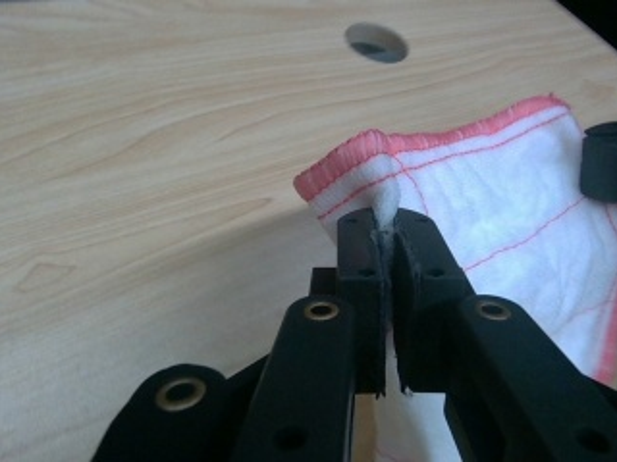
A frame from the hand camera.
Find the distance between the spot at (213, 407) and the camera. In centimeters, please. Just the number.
5.7
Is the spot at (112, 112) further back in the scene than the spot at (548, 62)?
no
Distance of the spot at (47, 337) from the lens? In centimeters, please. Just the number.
16.7
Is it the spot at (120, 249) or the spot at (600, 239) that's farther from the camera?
spot at (120, 249)
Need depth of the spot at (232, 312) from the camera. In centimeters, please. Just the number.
18.3
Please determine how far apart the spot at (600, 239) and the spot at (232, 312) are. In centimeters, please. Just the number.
15.1
